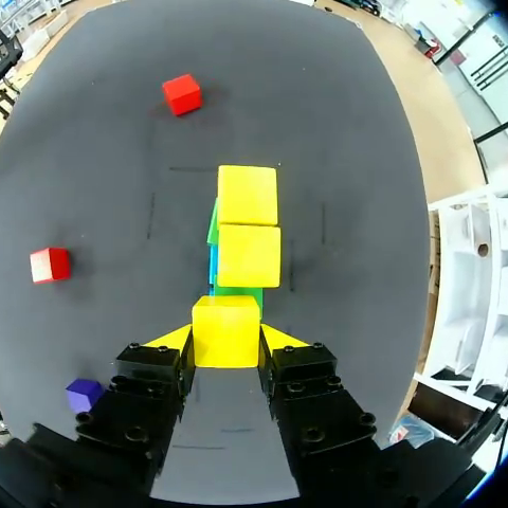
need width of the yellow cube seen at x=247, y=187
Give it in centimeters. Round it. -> The yellow cube seen at x=247, y=187: about 3cm.
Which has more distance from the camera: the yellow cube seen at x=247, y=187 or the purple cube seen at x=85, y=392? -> The purple cube is the farther one.
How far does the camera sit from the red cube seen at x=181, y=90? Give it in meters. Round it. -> Maybe 0.18m.
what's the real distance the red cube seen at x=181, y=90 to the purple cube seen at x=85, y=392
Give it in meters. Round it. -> Close to 0.31m.
